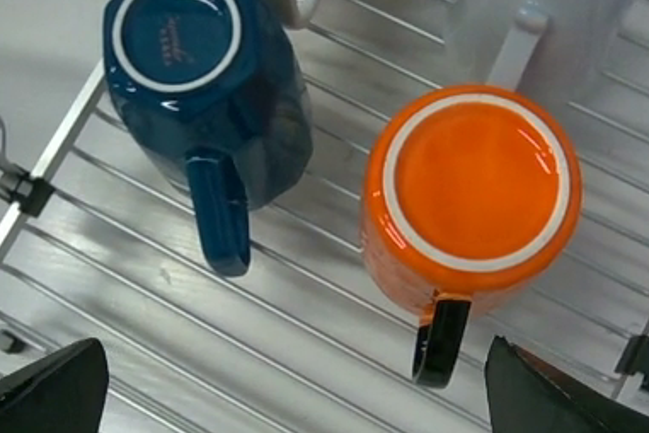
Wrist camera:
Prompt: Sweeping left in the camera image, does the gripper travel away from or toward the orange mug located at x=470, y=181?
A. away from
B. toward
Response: A.

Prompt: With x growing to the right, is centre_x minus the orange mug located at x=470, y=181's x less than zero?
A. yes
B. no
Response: A.

